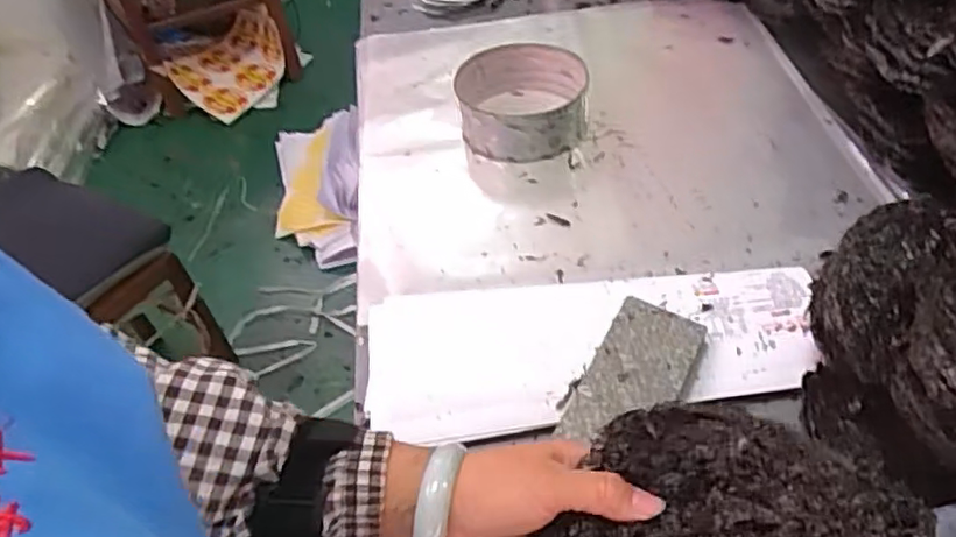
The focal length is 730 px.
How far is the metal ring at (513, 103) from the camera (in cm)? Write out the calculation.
Endpoints: (454, 91), (588, 91)
Physical size ≈ 20.8 cm
Apparent size = 588 - 454 = 134 px
Distance = focal length × physical size / apparent size = 730 × 20.8 / 134 = 113.3 cm
